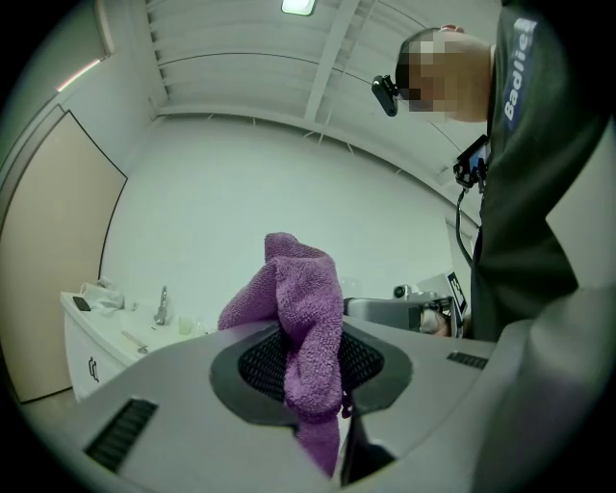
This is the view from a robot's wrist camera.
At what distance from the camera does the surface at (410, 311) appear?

Maybe 11.2 centimetres.

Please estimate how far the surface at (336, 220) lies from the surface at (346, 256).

~29.5 centimetres

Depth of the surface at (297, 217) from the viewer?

It's about 106.7 centimetres away.

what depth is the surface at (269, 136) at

Estimated at 124.3 centimetres.

